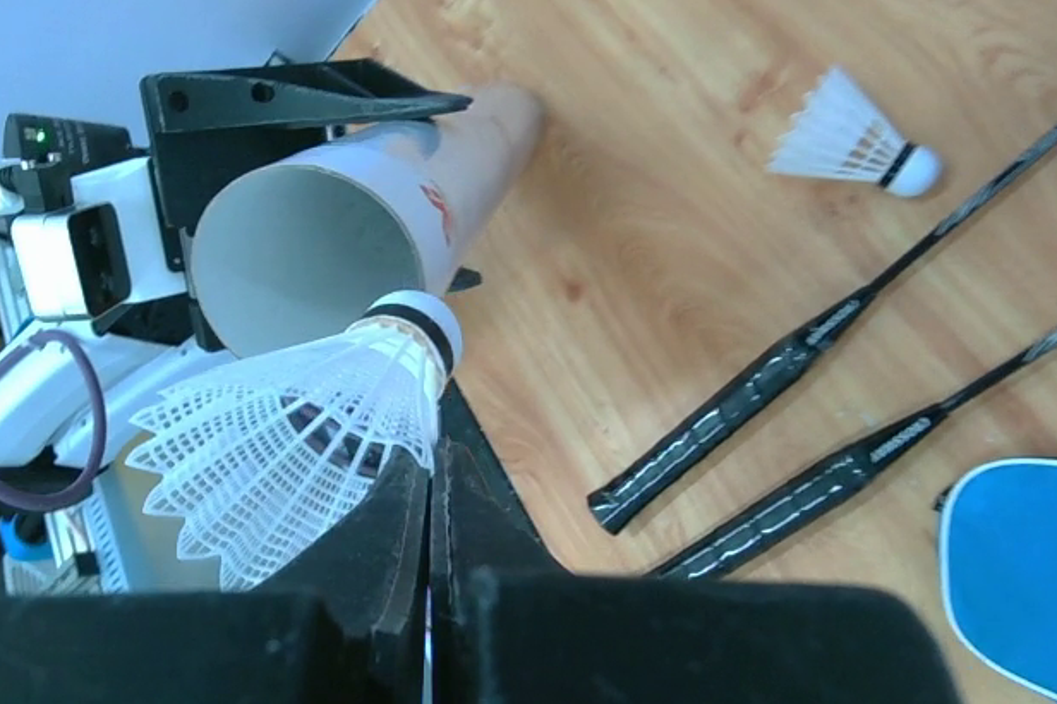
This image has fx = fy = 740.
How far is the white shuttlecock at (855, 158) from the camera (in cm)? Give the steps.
True span: about 7.2 cm
Opposite edges: (797, 113), (904, 196)
Span in pixels = sqrt((904 - 797)^2 + (196 - 113)^2) = 135 px
Distance from the camera = focal length * true span / span in pixels = 740 * 7.2 / 135 = 39.5 cm
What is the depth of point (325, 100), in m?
0.286
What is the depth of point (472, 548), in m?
0.084
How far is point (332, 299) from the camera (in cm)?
21.4
